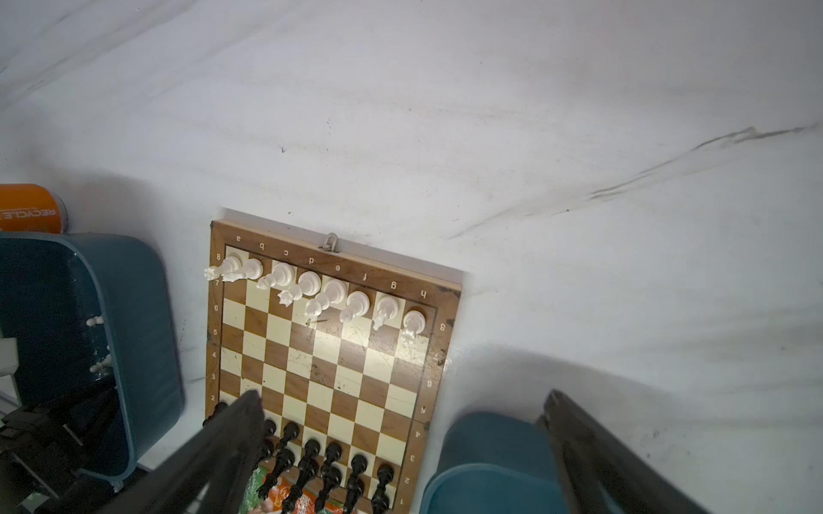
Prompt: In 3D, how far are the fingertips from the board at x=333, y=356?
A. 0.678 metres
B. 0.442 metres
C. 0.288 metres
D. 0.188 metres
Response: D

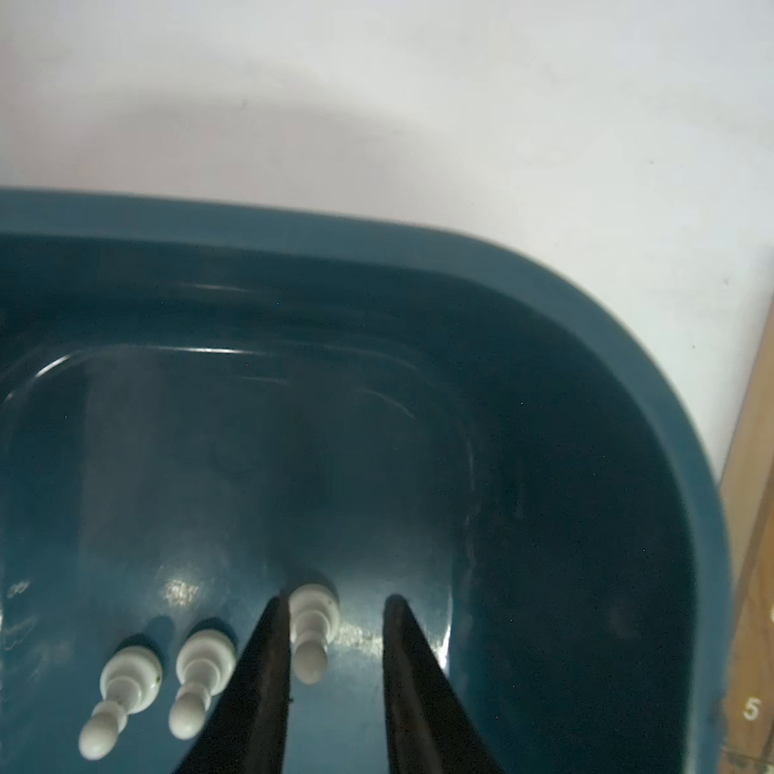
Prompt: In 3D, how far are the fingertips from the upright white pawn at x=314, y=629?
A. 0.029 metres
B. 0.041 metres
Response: A

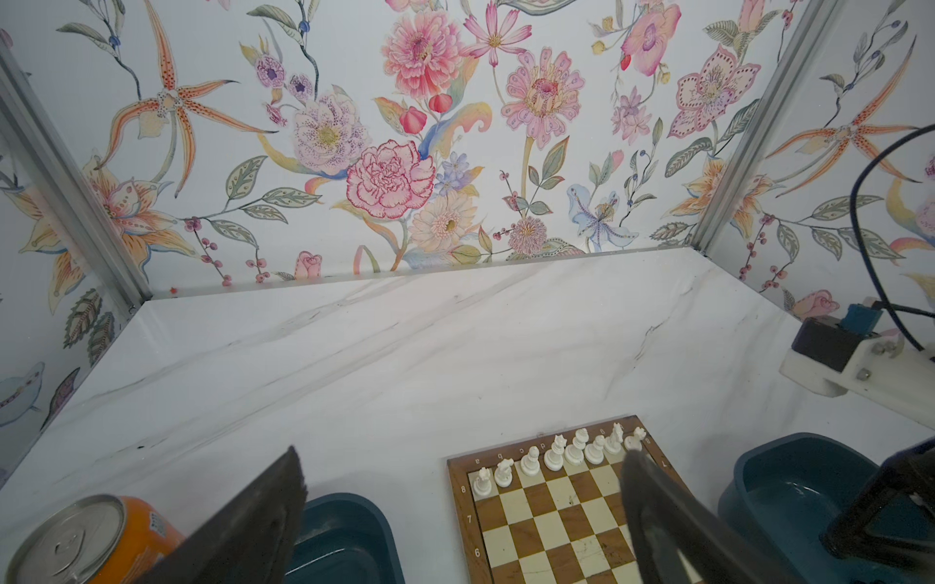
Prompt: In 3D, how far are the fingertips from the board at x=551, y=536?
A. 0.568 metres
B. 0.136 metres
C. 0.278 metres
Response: C

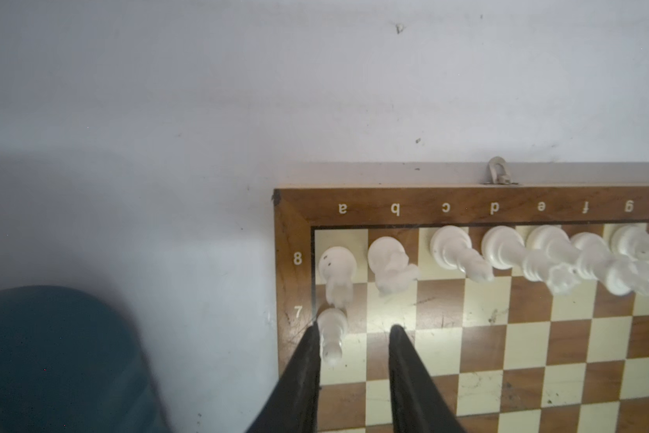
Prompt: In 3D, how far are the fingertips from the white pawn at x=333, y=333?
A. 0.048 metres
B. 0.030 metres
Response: B

